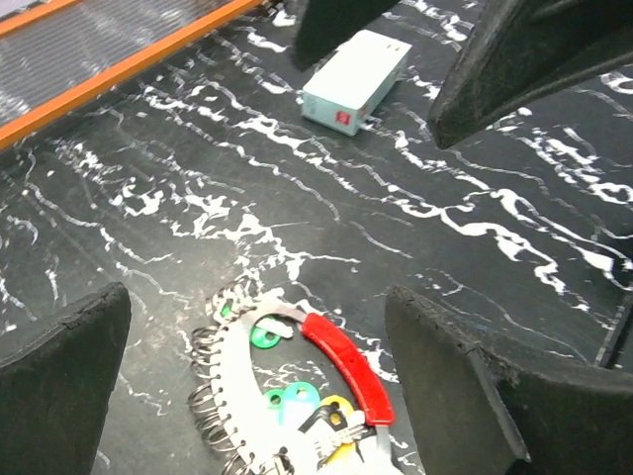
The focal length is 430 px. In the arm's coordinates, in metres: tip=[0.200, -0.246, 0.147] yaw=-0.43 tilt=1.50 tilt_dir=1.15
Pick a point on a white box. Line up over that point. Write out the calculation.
White box: at (348, 86)
Spot straight below the gripper: (261, 397)
Gap right in the image: about 0.075 m
Gap up in the image: about 0.260 m
Image right, in the arm's axes = (cos(yaw), sin(yaw)) = (cos(-0.43), sin(-0.43)) = (0.909, -0.417)
Image up, in the arm's axes = (-sin(yaw), cos(yaw)) = (0.417, 0.909)
Move = gap right * image right + gap up * image up = 0.075 * (0.909, -0.417) + 0.260 * (0.417, 0.909) = (0.177, 0.205) m
Goal = tip + move = (0.200, -0.246) + (0.177, 0.205) = (0.377, -0.041) m
Distance to move = sqrt(0.177^2 + 0.205^2) = 0.271 m
Already lined up (within 0.02 m)? 0.271 >= 0.02, so no
